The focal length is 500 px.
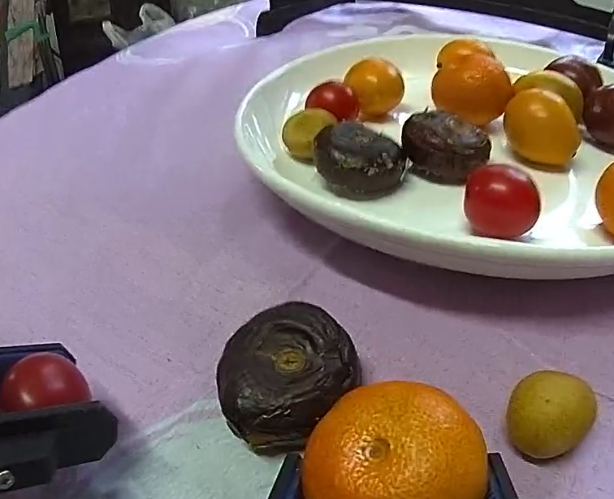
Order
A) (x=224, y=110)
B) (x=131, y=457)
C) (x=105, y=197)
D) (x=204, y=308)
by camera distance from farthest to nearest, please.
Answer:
(x=224, y=110)
(x=105, y=197)
(x=204, y=308)
(x=131, y=457)

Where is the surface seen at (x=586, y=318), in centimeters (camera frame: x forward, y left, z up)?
(16.3, -10.3, -2.3)

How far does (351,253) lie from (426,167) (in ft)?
0.184

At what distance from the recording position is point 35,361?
0.132 m

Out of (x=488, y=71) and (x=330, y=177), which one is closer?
(x=330, y=177)

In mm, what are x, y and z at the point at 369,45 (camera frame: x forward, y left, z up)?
(329, -38, 144)

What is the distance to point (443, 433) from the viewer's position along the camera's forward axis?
0.096m

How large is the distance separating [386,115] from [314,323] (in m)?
0.178

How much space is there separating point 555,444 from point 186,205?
20.1 cm

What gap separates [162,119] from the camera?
340 millimetres

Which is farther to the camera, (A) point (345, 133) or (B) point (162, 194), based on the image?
(B) point (162, 194)

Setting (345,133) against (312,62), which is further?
(312,62)

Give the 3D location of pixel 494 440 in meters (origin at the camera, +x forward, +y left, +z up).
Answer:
(0.133, -0.055, -0.056)

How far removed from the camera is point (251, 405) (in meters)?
0.134

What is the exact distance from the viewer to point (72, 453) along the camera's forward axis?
0.391ft

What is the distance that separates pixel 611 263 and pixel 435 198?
9.1 cm

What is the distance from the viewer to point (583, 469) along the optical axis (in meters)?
0.120

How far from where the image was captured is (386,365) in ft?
0.524

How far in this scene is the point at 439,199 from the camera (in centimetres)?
21.7

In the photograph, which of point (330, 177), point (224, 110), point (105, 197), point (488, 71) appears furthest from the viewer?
point (224, 110)

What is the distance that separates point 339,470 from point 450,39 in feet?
1.067

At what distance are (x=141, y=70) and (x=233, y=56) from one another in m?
0.089

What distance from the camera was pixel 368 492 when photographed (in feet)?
0.297
